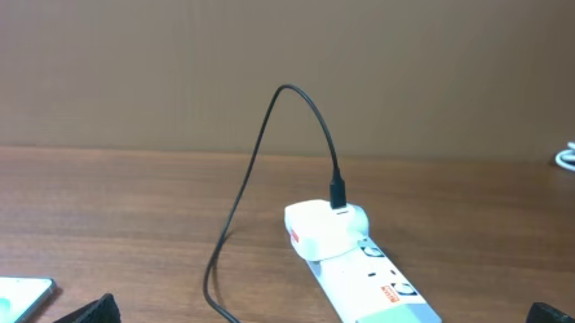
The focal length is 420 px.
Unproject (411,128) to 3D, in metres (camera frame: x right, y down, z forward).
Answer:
(0.188, -0.050, 0.619)

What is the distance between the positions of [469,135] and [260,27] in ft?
1.127

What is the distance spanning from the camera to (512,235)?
43.8 centimetres

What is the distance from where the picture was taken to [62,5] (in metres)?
0.614

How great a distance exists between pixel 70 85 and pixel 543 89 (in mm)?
700

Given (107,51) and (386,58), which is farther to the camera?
(107,51)

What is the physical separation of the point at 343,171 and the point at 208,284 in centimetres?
27.5

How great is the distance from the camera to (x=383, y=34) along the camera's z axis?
567mm

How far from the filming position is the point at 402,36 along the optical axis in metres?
0.565

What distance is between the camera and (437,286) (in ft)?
1.223

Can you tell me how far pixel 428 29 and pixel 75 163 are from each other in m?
0.546

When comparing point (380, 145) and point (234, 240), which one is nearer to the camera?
point (234, 240)

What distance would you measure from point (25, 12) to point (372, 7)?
1.608 feet

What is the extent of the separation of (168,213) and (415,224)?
28.8 cm

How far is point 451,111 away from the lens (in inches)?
23.60

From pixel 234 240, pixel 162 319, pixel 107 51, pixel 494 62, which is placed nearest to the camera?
pixel 162 319

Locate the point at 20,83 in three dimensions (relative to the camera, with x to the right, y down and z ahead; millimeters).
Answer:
(-408, -120, 675)

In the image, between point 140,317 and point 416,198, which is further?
point 416,198

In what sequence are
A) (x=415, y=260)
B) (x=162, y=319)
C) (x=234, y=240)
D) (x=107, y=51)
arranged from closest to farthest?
1. (x=162, y=319)
2. (x=415, y=260)
3. (x=234, y=240)
4. (x=107, y=51)

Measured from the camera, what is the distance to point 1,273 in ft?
1.372

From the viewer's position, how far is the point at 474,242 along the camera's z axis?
43.1cm

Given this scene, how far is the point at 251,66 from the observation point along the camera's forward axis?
0.614 m

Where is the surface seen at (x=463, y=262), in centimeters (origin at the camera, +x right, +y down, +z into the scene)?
(17.5, 10.1, 40.0)
